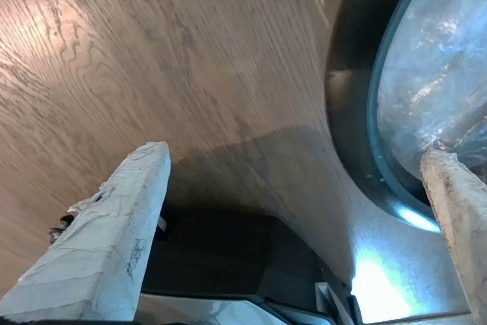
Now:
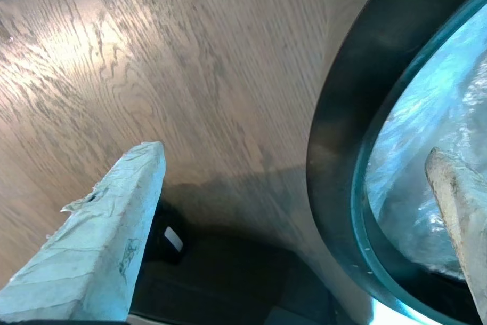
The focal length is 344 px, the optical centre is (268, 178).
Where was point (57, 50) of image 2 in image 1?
[10, 33]
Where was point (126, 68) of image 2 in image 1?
[89, 47]
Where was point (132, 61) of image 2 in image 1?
[96, 38]
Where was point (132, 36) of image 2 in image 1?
[93, 11]
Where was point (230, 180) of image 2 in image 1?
[208, 154]
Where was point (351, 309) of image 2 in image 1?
[335, 267]
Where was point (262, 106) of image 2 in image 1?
[235, 75]
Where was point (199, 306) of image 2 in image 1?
[196, 275]
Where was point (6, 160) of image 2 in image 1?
out of view
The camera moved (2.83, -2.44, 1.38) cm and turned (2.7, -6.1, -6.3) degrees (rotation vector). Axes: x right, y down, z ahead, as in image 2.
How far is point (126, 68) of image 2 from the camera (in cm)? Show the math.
Match in image 1: (89, 47)
Lens distortion: small
With the camera's turn undone = (89, 47) rotated by (-2.7, 6.1, 6.3) degrees = (149, 55)
Disparity in x = 149 − 126 = 23 px
Pixels from centre = 149 − 268 = -119 px
Depth = (focal length × move right − pixels from centre × move ahead) ÷ disparity = (344 × 2.83 − (-119) × 1.38) ÷ 23 = (973.52 − (-164.22)) ÷ 23 = 1137.74 ÷ 23 = 49.5 cm
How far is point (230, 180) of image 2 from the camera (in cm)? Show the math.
Match in image 1: (208, 154)
Lens distortion: small
With the camera's turn undone = (208, 154) rotated by (-2.7, 6.1, 6.3) degrees = (247, 166)
Disparity in x = 247 − 230 = 17 px
Pixels from centre = 247 − 268 = -21 px
Depth = (focal length × move right − pixels from centre × move ahead) ÷ disparity = (344 × 2.83 − (-21) × 1.38) ÷ 17 = (973.52 − (-28.98)) ÷ 17 = 1002.5 ÷ 17 = 59.0 cm
